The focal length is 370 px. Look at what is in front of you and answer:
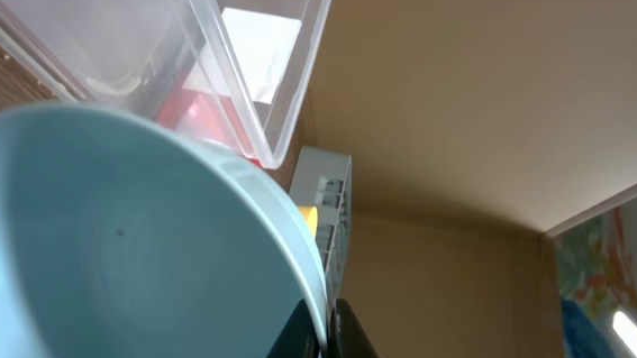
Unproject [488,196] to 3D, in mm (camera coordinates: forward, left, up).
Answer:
(922, -435, -46)

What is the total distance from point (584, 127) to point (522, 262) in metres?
0.54

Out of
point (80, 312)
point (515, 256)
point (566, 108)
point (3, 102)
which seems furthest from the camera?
point (515, 256)

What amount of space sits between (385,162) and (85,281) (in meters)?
0.80

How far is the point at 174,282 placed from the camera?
5.42 inches

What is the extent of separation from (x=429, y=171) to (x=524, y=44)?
389 millimetres

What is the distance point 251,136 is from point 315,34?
0.12 metres

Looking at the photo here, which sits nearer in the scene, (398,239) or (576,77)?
(576,77)

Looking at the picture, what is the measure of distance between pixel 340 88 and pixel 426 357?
77.6 cm

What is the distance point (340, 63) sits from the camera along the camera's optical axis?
0.65 metres

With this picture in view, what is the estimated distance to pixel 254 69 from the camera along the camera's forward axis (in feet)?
0.79

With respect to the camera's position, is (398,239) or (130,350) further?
(398,239)

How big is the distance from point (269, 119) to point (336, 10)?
1.321ft

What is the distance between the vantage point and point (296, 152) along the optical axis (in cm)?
68.6

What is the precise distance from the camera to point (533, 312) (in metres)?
1.00

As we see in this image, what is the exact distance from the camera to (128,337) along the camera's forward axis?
137mm

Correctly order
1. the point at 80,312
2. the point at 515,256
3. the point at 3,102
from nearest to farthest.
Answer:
1. the point at 80,312
2. the point at 3,102
3. the point at 515,256

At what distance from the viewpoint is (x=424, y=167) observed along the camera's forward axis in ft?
2.84

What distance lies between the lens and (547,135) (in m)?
0.68

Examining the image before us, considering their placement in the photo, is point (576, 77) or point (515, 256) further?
point (515, 256)

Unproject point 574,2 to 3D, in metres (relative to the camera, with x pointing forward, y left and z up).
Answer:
(0.461, -0.328, 0.226)

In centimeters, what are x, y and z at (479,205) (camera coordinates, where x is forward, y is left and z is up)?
(97.0, -43.3, -7.3)

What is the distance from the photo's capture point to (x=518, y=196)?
89.4 centimetres
